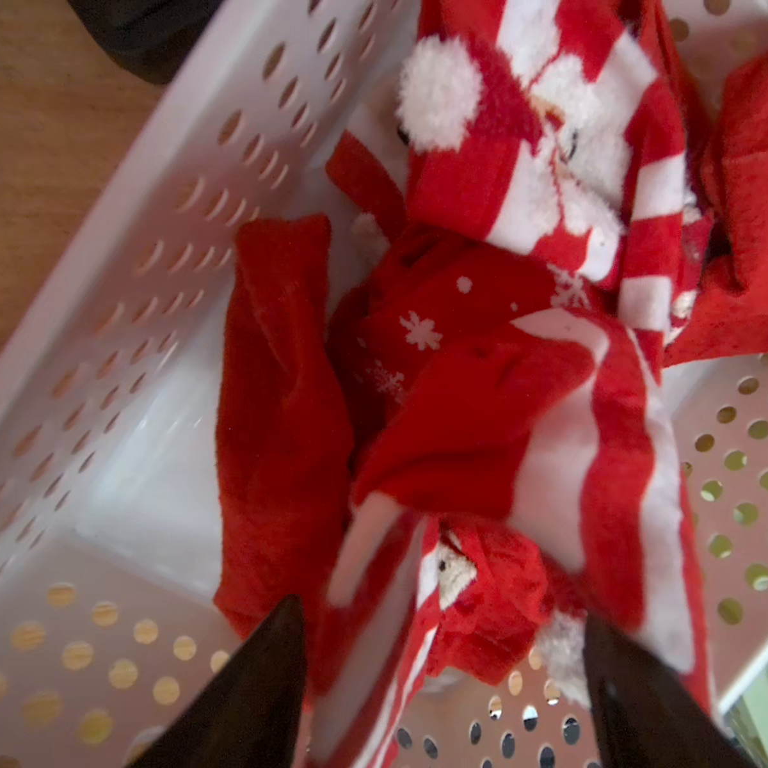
Panning which way, left or right, would be sensible if you want the red-and-white striped sock at (603, 466) centred in the shot?
right
Which way should the red-and-white striped sock at (603, 466) slide to get closer to the centre of the photo, right or left?
left
If the goal is to get the white basket at (117, 333) nearer the photo's vertical midline, should I tap its left or right side?
left
